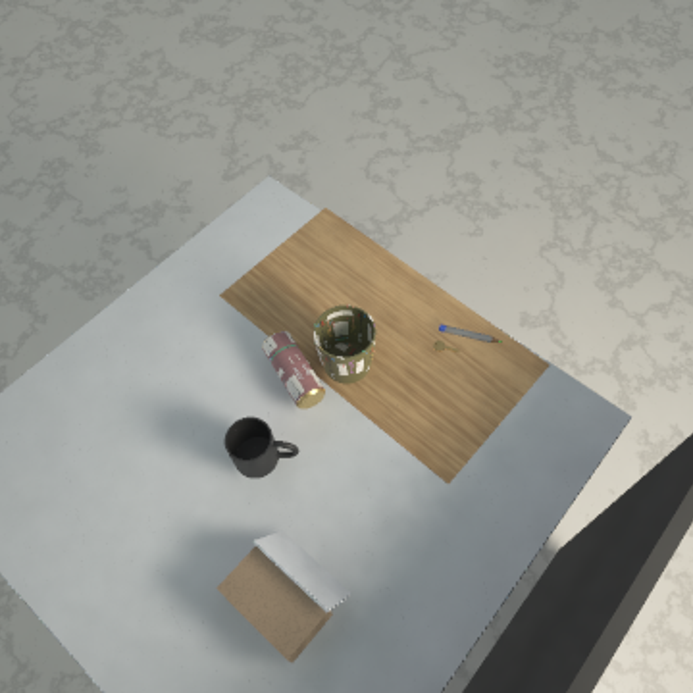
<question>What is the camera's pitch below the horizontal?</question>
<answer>Approximately 60 degrees.</answer>
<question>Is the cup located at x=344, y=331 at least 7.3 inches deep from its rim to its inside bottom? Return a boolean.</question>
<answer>False</answer>
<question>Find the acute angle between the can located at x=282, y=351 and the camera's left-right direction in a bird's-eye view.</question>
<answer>Approximately 60 degrees.</answer>
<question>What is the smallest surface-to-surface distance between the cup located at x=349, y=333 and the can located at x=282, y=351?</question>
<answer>Approximately 0.7 inches.</answer>
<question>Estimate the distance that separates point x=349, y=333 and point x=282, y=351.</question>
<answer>Approximately 4.8 inches.</answer>
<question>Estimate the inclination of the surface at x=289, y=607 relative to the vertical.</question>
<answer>Approximately 90 degrees.</answer>
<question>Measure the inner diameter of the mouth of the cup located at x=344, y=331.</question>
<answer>Approximately 3.7 inches.</answer>
